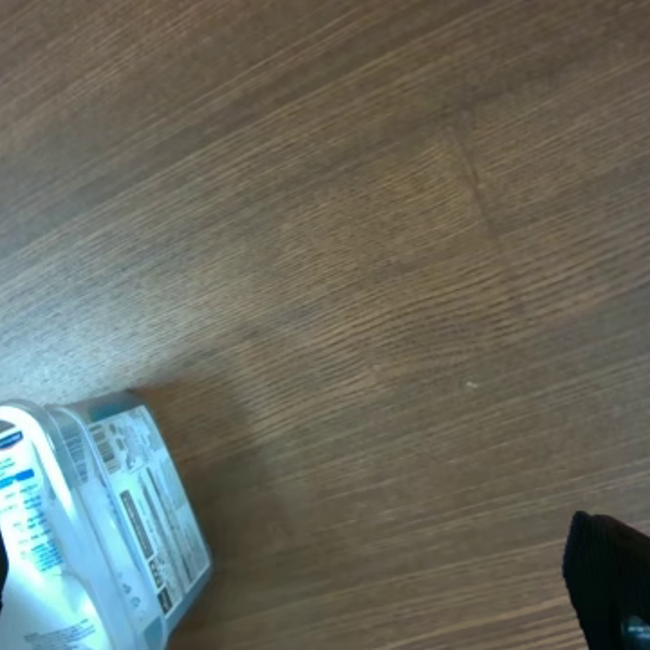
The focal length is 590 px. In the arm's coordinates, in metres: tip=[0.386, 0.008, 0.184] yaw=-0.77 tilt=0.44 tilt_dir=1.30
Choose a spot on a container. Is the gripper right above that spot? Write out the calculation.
Container: pixel (65, 466)
Where the gripper would land: (390, 379)
Offset right in the picture: about -0.124 m
Offset up in the picture: about -0.031 m
Picture right, in the arm's axes = (cos(yaw), sin(yaw)) = (cos(-0.77), sin(-0.77)) = (0.718, -0.696)
Picture up, in the arm's axes = (-sin(yaw), cos(yaw)) = (0.696, 0.718)
Move = offset right * picture right + offset up * picture up = -0.124 * (0.718, -0.696) + (-0.031) * (0.696, 0.718) = (-0.111, 0.064) m
New position = tip + move = (0.386, 0.008) + (-0.111, 0.064) = (0.275, 0.072) m
Distance to move = sqrt((-0.111)^2 + 0.064^2) = 0.128 m
Lined up (within 0.02 m)? 0.128 >= 0.02, so no
